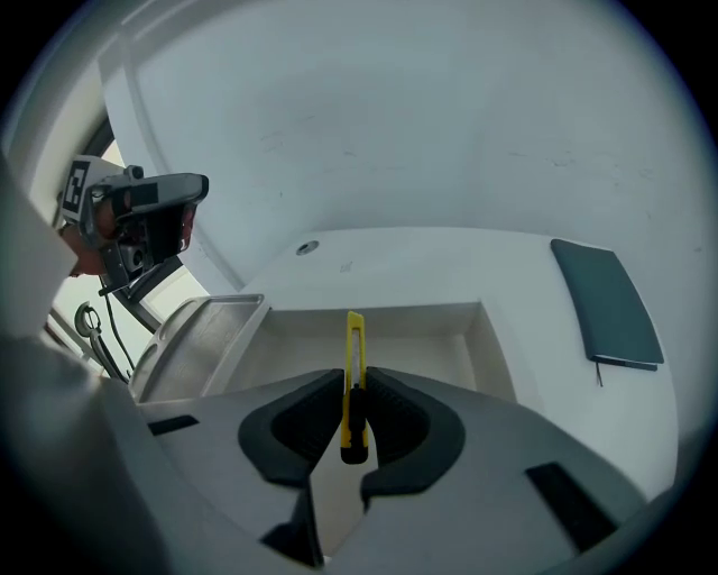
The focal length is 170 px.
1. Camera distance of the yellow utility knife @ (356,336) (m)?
Estimated at 0.116 m.
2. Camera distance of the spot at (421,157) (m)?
Estimated at 0.488 m.
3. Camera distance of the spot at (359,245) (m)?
Estimated at 0.361 m.
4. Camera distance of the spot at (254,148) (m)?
Estimated at 0.354 m.
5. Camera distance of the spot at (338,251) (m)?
Estimated at 0.370 m.
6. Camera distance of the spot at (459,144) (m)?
Estimated at 0.427 m.
